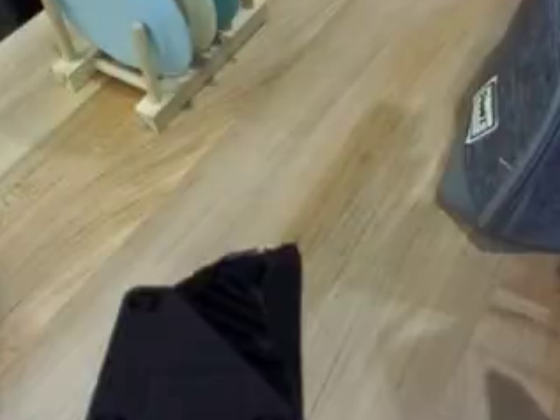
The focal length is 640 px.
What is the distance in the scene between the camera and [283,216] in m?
0.36

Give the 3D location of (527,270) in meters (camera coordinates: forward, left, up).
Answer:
(0.335, -0.131, -0.032)

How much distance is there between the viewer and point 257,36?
44.6 centimetres

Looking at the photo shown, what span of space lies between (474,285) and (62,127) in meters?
0.26

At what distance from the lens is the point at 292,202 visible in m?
0.36

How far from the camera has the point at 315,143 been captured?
1.278 feet

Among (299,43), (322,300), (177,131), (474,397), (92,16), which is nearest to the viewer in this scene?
(474,397)

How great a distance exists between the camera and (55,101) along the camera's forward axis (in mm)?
414

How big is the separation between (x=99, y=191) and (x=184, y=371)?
272 mm

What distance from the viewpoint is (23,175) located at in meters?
0.38

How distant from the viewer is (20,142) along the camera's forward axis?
39.5 centimetres

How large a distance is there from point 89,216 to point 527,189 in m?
0.23

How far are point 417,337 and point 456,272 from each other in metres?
0.04

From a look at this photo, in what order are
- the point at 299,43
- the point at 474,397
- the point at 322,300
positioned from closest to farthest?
the point at 474,397 → the point at 322,300 → the point at 299,43

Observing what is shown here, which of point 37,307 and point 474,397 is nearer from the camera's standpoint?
point 474,397

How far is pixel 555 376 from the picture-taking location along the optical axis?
11.86 inches

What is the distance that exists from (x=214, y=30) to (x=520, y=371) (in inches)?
9.86

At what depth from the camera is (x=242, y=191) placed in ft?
1.21

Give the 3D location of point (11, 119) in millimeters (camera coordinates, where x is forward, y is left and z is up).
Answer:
(406, 166, 56)

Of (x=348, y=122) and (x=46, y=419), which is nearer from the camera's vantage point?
(x=46, y=419)

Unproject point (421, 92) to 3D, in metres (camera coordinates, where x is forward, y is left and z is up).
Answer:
(0.412, -0.091, 0.076)

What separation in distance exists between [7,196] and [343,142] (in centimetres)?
19.6

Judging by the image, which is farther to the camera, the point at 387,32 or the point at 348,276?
the point at 387,32
